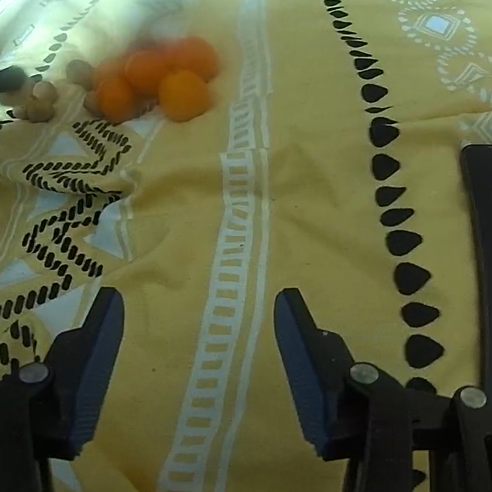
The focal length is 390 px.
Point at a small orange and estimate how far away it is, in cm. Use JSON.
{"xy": [183, 93], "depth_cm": 26.5}
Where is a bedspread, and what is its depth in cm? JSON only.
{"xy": [444, 9], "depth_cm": 27.4}
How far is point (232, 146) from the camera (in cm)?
23.1
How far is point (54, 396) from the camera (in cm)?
7.1
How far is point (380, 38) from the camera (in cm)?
26.9
